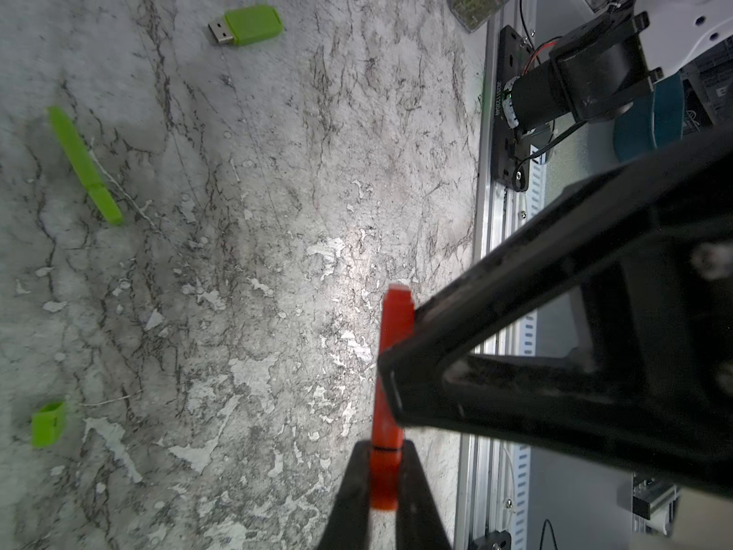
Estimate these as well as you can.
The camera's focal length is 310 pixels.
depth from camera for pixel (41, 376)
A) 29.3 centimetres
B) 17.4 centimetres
B) 17.4 centimetres
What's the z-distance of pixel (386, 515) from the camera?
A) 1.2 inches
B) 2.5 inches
B) 2.5 inches
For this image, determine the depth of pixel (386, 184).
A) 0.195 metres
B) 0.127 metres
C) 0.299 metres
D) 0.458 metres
C) 0.299 metres
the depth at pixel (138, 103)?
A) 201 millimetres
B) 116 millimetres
A) 201 millimetres
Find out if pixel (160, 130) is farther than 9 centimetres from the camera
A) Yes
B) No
A) Yes
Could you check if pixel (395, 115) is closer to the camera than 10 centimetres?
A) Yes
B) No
B) No
